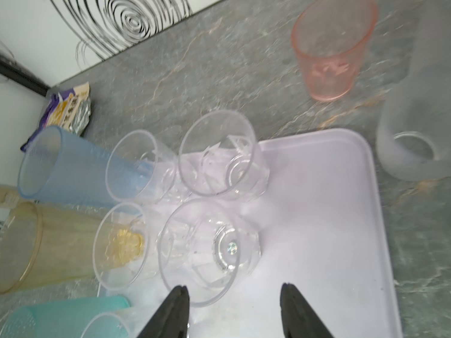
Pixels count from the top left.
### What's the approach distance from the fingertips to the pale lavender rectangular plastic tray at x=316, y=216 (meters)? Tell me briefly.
Something like 0.122 meters.

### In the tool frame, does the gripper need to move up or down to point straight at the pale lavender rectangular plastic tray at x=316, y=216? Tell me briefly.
It's down.

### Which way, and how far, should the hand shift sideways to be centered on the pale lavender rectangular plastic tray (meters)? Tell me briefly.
Probably 0.091 meters right.

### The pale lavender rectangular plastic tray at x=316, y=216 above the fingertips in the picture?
Yes.

